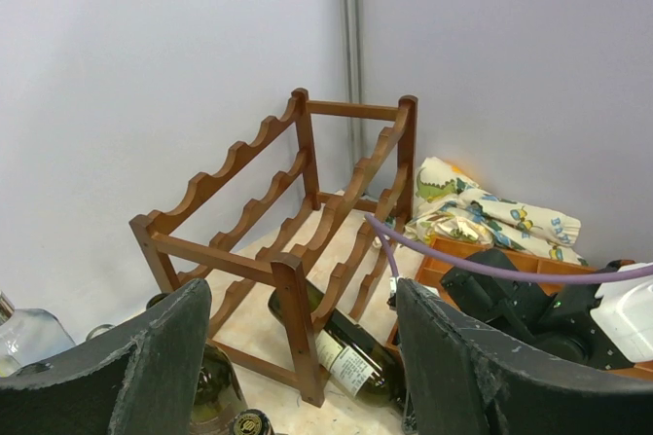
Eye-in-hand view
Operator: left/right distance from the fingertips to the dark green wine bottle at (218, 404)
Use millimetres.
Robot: left by 82 millimetres
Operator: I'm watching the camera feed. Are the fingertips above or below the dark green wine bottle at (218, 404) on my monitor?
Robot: above
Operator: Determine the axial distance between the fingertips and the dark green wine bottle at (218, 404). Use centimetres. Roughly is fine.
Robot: about 6 centimetres
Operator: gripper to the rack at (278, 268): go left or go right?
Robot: left
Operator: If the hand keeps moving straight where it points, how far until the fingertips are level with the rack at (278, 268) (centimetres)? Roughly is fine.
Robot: about 17 centimetres
